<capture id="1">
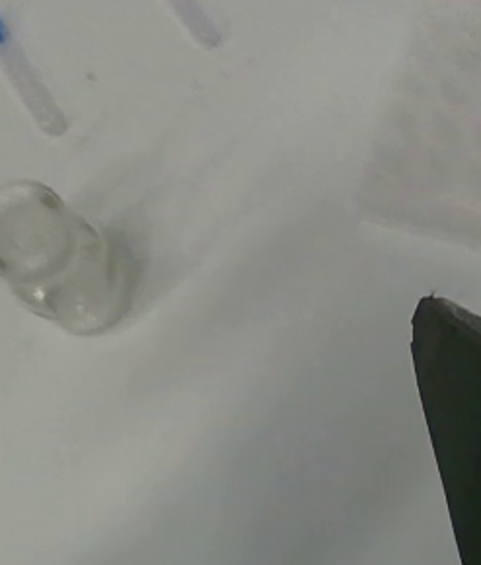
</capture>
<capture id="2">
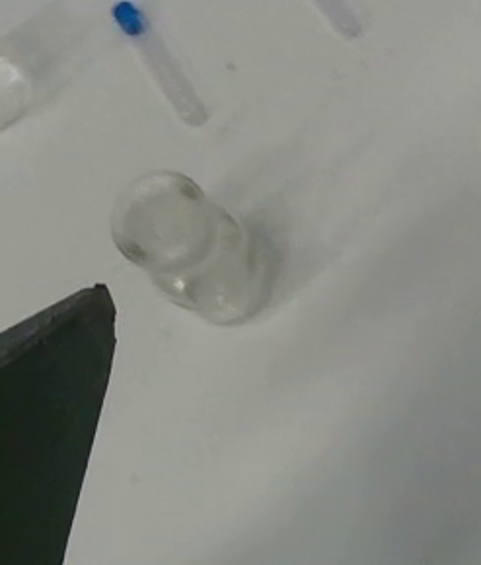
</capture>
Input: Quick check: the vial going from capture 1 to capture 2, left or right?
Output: Right.
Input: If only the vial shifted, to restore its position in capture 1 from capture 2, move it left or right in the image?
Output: Left.
